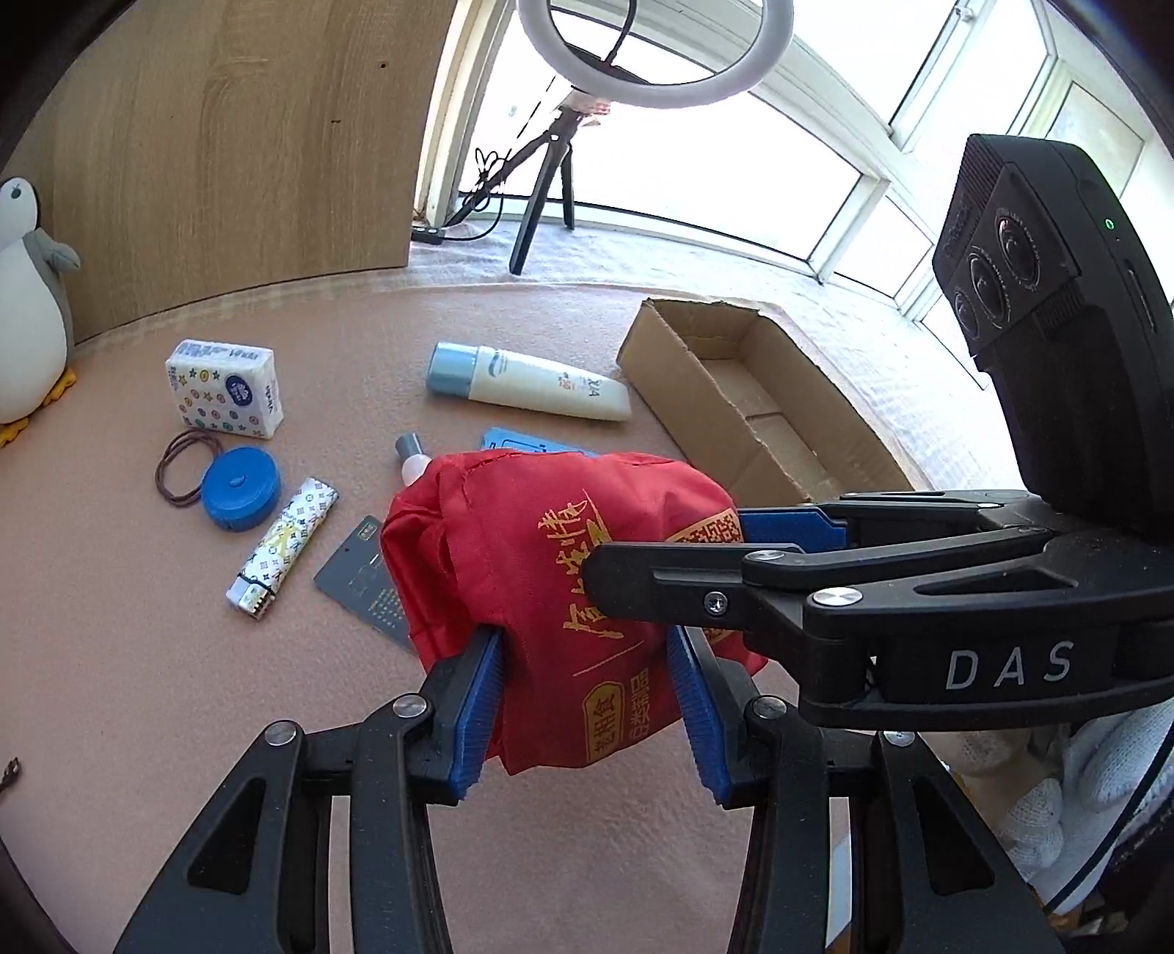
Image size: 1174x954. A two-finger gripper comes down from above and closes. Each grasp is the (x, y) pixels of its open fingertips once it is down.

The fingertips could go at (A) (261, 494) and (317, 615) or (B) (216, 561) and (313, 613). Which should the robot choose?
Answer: B

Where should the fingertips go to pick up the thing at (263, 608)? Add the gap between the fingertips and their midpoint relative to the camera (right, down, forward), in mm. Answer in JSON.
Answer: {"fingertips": [[246, 547], [308, 575]], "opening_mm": 41, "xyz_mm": [-156, 30, 184]}

